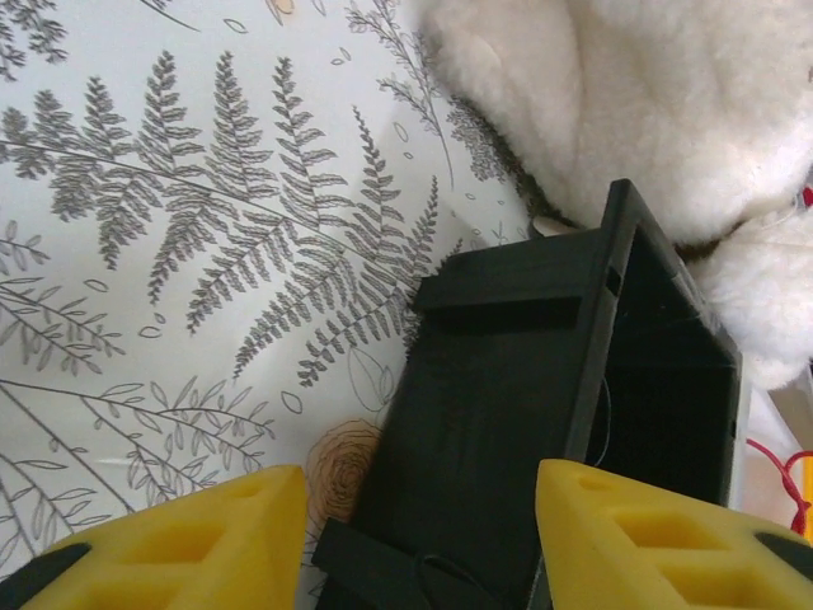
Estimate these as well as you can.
If the black plastic tray at (560, 337) were knocked straight sideways toward the closer of the photo's left and right edges, which edge would it head for, right or left?
Answer:
right
Moving the black plastic tray at (560, 337) the greatest distance sideways to touch a side border, which border, left or right, would it touch?
Answer:
left
